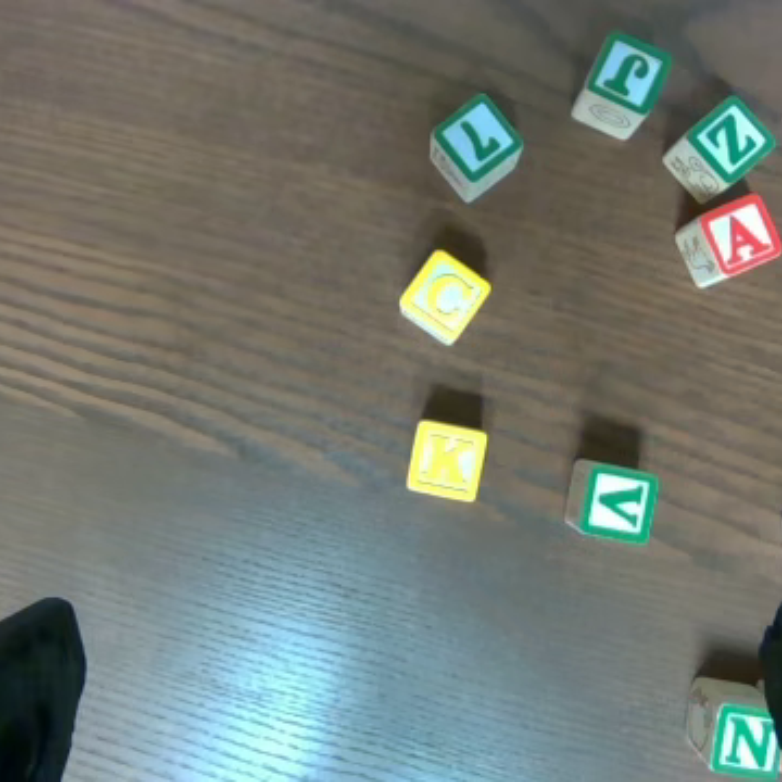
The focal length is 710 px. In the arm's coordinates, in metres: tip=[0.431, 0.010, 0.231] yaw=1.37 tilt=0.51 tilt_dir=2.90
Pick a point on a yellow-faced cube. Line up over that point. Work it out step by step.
Yellow-faced cube: pixel (446, 294)
Where the gripper would land: (400, 490)
Gap right in the image ~ 0.018 m
Gap up in the image ~ 0.087 m
Image right, in the arm's axes = (cos(yaw), sin(yaw)) = (cos(1.37), sin(1.37)) = (0.199, 0.980)
Image up, in the arm's axes = (-sin(yaw), cos(yaw)) = (-0.980, 0.199)
Move = gap right * image right + gap up * image up = 0.018 * (0.199, 0.980) + 0.087 * (-0.980, 0.199) = (-0.082, 0.035) m
Goal = tip + move = (0.431, 0.010) + (-0.082, 0.035) = (0.349, 0.045) m
Length of the move = sqrt((-0.082)**2 + 0.035**2) = 0.089 m
Already lined up (within 0.02 m)? 0.089 >= 0.02, so no
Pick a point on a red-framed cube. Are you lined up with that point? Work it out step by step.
Red-framed cube: pixel (726, 240)
Where the gripper would land: (400, 490)
Gap right in the image ~ 0.139 m
Gap up in the image ~ 0.113 m
Image right, in the arm's axes = (cos(yaw), sin(yaw)) = (cos(1.37), sin(1.37)) = (0.199, 0.980)
Image up, in the arm's axes = (-sin(yaw), cos(yaw)) = (-0.980, 0.199)
Move = gap right * image right + gap up * image up = 0.139 * (0.199, 0.980) + 0.113 * (-0.980, 0.199) = (-0.083, 0.159) m
Goal = tip + move = (0.431, 0.010) + (-0.083, 0.159) = (0.348, 0.169) m
Length of the move = sqrt((-0.083)**2 + 0.159**2) = 0.179 m
Lined up (within 0.02 m)? 0.179 >= 0.02, so no
